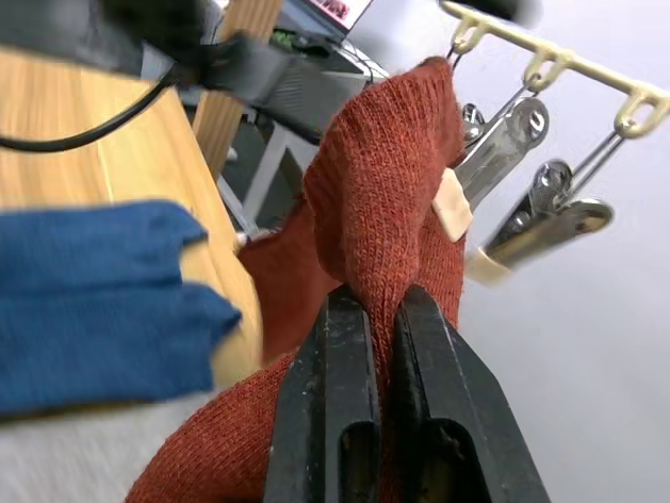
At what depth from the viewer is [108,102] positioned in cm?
42.7

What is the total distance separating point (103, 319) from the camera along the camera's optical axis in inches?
10.43

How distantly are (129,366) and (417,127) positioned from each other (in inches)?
9.05

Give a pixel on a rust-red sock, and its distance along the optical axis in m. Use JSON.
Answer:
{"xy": [385, 225], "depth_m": 0.084}

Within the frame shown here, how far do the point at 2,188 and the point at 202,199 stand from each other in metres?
0.149

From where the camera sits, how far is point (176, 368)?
0.260 metres

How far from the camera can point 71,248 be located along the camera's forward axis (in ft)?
0.948

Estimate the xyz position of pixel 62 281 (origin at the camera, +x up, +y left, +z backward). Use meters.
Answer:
(-0.020, 0.179, -0.273)

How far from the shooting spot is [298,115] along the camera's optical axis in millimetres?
133

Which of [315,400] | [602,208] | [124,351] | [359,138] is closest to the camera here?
[315,400]

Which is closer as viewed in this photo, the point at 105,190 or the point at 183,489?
the point at 183,489

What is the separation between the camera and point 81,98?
412 millimetres

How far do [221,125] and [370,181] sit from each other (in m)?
0.418

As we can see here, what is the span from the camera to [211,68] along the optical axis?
0.126 metres

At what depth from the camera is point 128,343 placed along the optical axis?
258 mm

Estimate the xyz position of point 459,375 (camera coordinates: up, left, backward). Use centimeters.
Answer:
(-1.9, -1.9, -6.5)

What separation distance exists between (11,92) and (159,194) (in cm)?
16.7

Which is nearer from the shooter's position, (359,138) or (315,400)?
(315,400)
